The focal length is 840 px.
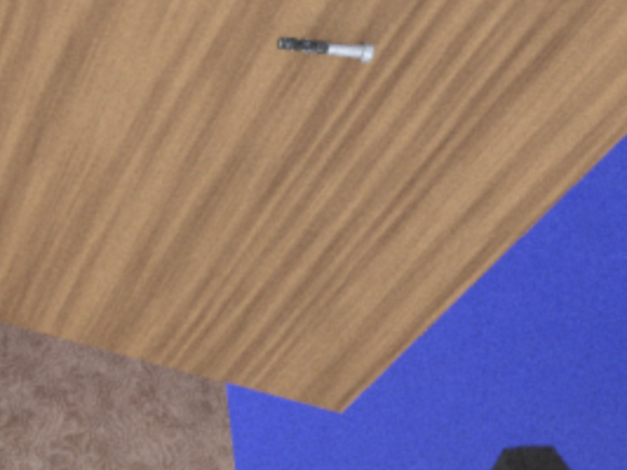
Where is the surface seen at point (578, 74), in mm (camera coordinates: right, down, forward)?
(125, -75, 458)

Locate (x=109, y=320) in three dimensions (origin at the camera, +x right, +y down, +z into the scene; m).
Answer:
(-0.129, 0.053, 0.517)

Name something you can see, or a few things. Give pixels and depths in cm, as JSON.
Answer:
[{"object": "bolt", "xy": [327, 48], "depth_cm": 41.4}]

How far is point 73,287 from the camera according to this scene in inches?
19.43

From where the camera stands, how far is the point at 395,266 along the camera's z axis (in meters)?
0.527

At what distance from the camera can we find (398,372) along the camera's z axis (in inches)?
68.31

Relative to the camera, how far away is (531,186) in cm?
50.2

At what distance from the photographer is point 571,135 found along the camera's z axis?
483 mm

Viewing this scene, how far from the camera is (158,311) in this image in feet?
1.703

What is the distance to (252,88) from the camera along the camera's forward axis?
428 millimetres

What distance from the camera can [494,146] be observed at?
1.572ft
